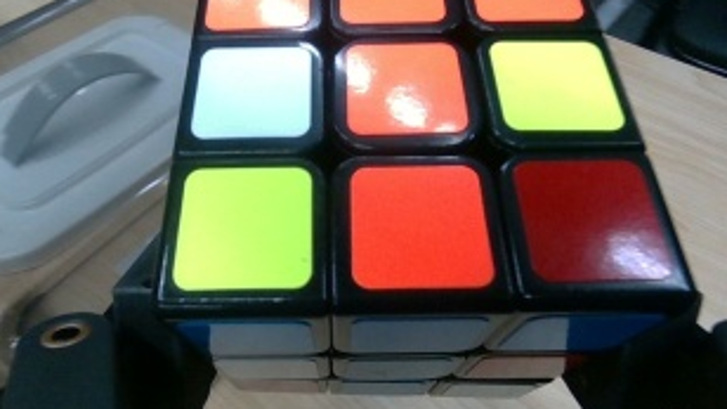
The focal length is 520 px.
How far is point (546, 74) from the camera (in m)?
0.076
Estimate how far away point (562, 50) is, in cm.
7.8
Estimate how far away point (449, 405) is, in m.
0.256
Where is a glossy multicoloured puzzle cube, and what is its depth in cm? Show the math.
Location: (421, 247)
Opposite edges: (173, 172), (650, 172)
Apparent size = 650 - 173 = 477 px
Actual size ≈ 6.4 cm
Depth = focal length * actual size / apparent size = 520 * 6.4 / 477 = 7.0 cm
